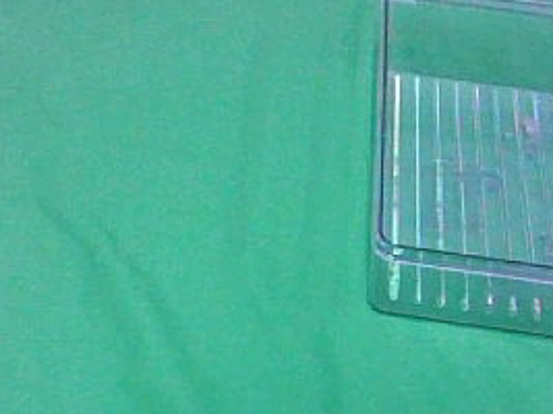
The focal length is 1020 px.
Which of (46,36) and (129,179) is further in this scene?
(46,36)

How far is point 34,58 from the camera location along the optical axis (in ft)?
1.791

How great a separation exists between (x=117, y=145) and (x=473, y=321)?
0.193m

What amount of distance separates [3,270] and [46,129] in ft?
0.301

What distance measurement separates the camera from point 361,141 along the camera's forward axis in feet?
1.752

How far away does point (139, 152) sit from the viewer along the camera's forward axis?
508mm

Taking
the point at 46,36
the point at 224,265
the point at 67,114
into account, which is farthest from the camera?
the point at 46,36

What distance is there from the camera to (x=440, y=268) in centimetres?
43.5

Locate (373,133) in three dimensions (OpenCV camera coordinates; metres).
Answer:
(0.051, -0.038, 0.540)

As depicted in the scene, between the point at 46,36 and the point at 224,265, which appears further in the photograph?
the point at 46,36

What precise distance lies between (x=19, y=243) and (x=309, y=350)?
0.460 feet

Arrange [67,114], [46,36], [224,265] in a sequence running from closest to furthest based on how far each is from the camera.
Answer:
[224,265], [67,114], [46,36]

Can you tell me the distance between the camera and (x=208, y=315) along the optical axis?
0.446 metres

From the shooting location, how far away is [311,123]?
539 millimetres

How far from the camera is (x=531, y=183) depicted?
0.529 m

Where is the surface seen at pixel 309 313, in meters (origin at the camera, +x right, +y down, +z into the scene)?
(0.015, 0.048, 0.454)

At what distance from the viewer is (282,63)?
0.569 meters

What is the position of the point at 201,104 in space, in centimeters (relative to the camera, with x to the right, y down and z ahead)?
(-3.9, -5.4, 53.8)

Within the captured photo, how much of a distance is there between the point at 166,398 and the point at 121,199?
4.42 inches

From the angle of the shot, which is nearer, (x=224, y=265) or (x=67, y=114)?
(x=224, y=265)

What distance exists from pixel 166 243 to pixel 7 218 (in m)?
0.074

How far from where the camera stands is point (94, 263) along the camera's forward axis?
1.501ft

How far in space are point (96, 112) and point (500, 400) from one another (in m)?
0.245
